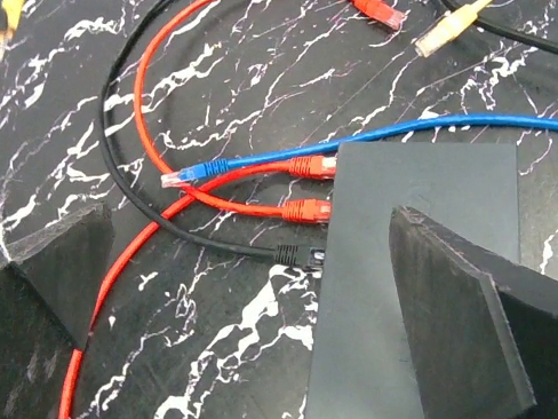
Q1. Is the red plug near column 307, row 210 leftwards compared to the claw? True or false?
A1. false

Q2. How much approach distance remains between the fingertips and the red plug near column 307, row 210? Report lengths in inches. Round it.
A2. about 3 in

